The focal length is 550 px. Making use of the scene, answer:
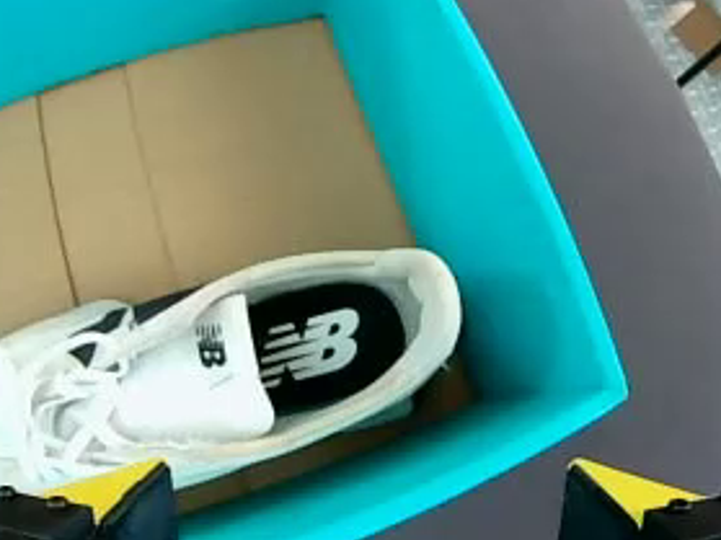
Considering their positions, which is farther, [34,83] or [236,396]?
[34,83]

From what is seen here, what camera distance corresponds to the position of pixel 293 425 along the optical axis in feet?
0.72

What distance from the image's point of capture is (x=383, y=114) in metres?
0.33

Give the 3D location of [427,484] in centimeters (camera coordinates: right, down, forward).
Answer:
(2.3, 7.4, 17.6)

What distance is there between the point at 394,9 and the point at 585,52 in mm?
243

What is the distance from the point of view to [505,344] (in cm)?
27.1

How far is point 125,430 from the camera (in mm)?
205

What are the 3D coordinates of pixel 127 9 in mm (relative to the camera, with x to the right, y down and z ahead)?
(-140, -157, 279)

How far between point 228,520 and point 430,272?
146 mm

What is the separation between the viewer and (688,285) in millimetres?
384

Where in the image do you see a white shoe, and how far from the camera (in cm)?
(192, 373), 19.9 cm

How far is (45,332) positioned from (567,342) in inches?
9.59

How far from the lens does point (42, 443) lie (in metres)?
0.20

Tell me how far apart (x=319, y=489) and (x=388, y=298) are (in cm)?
10.1

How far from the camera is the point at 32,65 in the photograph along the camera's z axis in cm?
28.3

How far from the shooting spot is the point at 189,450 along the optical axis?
0.20 metres

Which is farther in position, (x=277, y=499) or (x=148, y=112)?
(x=148, y=112)

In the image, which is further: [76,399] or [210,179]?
[210,179]
